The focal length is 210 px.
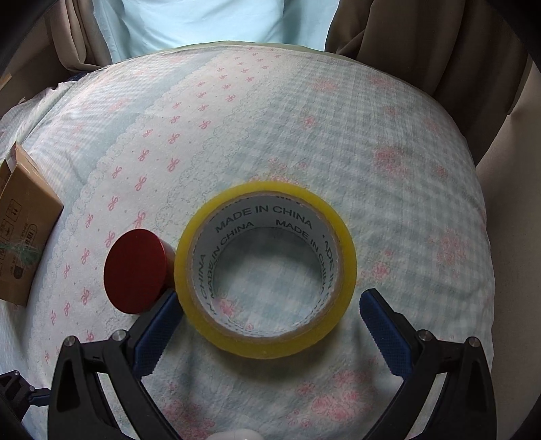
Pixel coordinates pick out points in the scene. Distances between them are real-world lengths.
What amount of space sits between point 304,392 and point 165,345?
8.4 centimetres

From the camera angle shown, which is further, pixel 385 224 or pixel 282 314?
pixel 385 224

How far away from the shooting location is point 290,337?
0.267ft

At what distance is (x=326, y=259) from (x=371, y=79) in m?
0.32

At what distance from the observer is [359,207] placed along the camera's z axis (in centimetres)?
14.7

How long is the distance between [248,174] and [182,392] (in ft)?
0.55

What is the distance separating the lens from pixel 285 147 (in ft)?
0.56

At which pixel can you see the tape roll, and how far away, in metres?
(266,267), 0.131 metres

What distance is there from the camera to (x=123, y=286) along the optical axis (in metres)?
0.09

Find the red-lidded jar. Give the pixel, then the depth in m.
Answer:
(136, 270), 0.097 m

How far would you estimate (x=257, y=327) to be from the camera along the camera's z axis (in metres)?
0.12

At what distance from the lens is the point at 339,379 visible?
9.8cm

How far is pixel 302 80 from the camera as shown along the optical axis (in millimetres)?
229

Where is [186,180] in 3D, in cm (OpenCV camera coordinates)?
(-7.0, -4.2, 15.9)

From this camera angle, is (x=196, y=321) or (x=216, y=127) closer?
(x=196, y=321)

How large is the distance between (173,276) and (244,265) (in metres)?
0.05

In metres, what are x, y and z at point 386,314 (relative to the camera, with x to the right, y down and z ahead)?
(0.053, 0.039, 0.079)

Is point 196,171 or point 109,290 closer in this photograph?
point 109,290

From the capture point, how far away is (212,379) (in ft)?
0.33
